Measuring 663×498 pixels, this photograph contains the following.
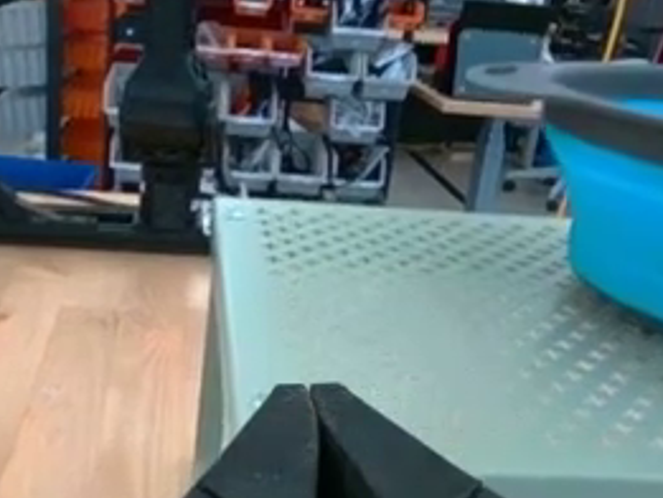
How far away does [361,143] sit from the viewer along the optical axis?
251.3 centimetres

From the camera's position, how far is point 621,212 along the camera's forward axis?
29.1cm

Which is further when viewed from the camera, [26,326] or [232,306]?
[26,326]

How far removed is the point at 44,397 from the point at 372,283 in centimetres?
27.0

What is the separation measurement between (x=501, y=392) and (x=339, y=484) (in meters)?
0.179

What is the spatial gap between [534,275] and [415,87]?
215.0 centimetres

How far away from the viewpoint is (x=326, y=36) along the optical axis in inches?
92.15

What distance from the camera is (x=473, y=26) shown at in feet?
7.938

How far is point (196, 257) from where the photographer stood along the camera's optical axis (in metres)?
0.758

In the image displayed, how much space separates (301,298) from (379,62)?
7.112 feet

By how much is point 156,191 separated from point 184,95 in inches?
3.91

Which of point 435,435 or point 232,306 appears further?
point 232,306

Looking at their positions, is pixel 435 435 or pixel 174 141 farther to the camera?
pixel 174 141

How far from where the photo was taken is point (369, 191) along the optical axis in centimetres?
257.3

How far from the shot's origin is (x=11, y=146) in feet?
9.395

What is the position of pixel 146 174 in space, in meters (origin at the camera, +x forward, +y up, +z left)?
(0.749, 0.070, 0.174)

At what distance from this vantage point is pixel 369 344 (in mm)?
272

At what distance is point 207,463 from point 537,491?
0.253m

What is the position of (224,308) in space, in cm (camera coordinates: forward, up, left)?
(28.8, -2.1, 3.9)

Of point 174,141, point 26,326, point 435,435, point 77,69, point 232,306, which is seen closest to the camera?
point 435,435

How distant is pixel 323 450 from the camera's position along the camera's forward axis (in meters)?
0.085

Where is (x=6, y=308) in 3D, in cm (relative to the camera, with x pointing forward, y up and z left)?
(60.7, -4.6, 25.2)

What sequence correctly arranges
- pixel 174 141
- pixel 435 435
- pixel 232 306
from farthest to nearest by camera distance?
pixel 174 141 > pixel 232 306 > pixel 435 435
